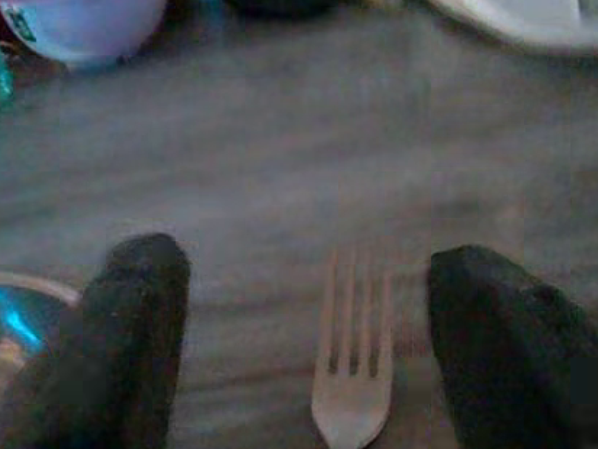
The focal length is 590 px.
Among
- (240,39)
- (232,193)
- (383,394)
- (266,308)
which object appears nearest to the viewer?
(383,394)

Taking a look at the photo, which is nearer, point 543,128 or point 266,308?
point 266,308

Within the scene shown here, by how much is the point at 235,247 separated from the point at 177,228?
0.108ft

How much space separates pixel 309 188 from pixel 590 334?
0.207 meters

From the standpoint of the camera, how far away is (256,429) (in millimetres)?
165

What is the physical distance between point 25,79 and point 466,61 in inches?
12.84

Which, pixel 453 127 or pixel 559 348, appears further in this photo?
pixel 453 127

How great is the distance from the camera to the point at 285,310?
0.676 ft

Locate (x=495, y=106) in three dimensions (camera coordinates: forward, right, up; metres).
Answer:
(0.334, 0.106, 0.064)

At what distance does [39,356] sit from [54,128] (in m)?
0.336

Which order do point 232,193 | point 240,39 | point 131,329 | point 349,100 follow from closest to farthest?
point 131,329
point 232,193
point 349,100
point 240,39

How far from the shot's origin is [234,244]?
0.797 ft

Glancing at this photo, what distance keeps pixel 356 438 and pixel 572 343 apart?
0.328 ft

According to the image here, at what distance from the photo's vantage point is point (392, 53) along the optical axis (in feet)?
1.377

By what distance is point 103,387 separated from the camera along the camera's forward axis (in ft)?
0.198

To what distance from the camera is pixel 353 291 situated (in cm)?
21.2

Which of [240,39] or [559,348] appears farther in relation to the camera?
[240,39]

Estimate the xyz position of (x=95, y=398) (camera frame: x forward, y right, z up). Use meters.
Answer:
(0.059, -0.021, -0.018)

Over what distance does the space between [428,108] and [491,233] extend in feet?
0.405

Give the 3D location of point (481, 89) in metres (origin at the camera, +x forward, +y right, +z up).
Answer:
(0.355, 0.105, 0.078)

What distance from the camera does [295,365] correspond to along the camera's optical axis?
0.604 ft

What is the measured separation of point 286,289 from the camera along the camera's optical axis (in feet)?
0.707

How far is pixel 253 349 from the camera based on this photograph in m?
0.191
